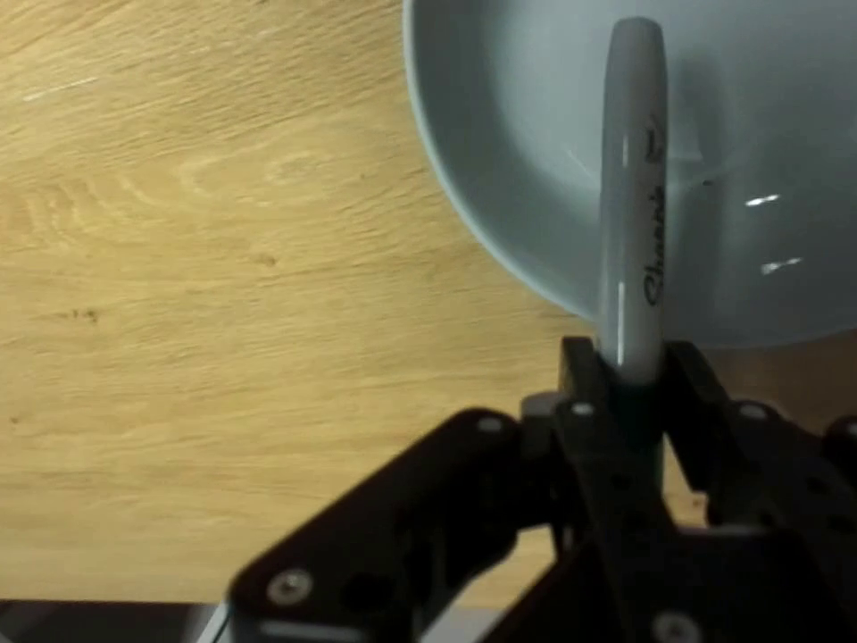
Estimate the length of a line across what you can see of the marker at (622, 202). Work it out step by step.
Actual size ≈ 1.5 cm
Edges: (600, 202), (664, 203)
Size in pixels = √((664 - 600)² + (203 - 202)²) = 64 px
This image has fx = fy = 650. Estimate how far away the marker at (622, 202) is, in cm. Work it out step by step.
Distance from the camera = focal length × actual size / size in pixels = 650 × 1.5 / 64 = 15.2 cm
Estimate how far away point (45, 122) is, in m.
0.300
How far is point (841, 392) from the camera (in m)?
0.294
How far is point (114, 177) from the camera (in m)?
0.309
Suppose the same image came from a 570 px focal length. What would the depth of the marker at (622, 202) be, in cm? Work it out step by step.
Distance from the camera = focal length × actual size / size in pixels = 570 × 1.5 / 64 = 13.4 cm
